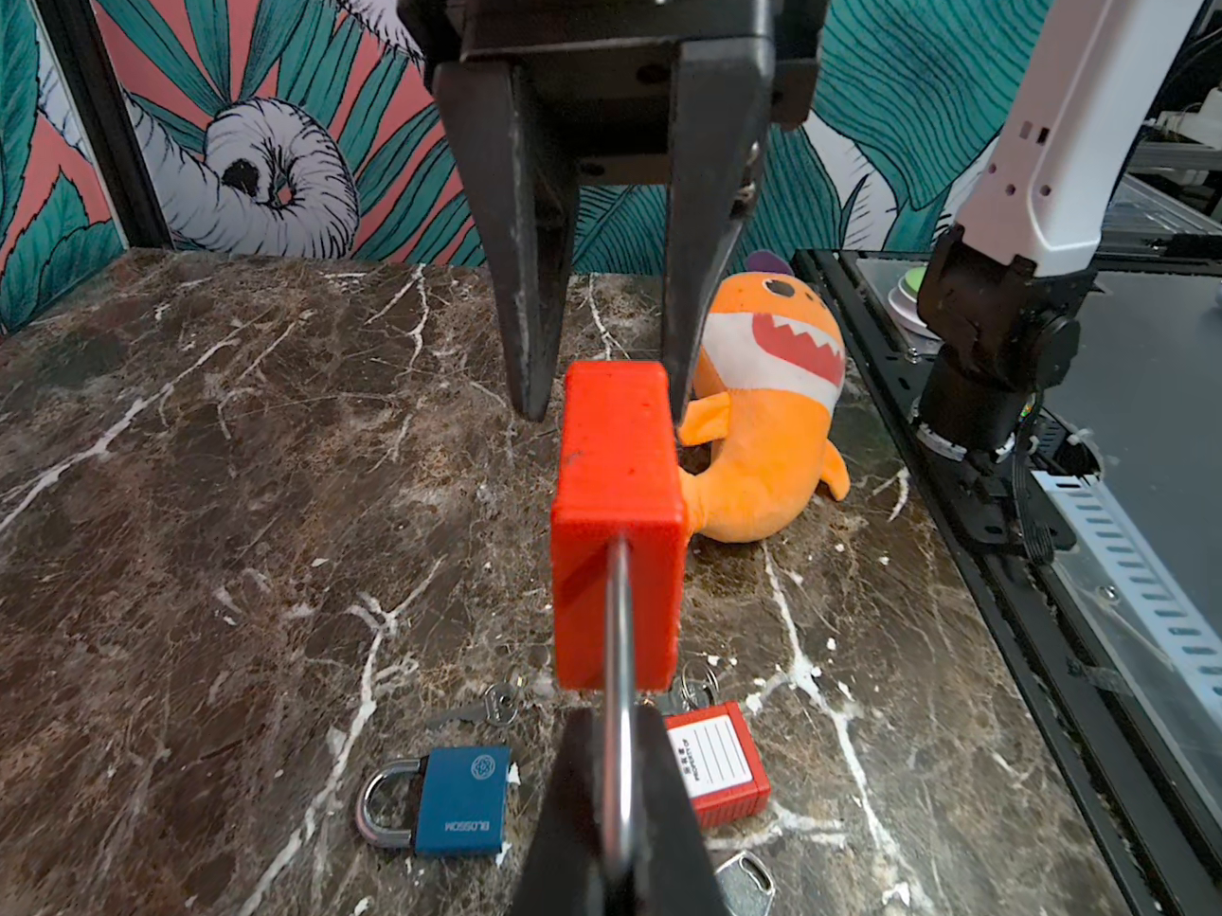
[request] Next: overall length of the padlock located at (467, 773). Answer in cm.
[reply] It's about 6.3 centimeters long.
[request] From the camera, how far is the white label in cm?
[reply] Estimated at 28.0 centimeters.
[request] Give me the range from the camera to the padlock located at (467, 773). Answer in cm.
[reply] Looks like 27.2 centimeters.
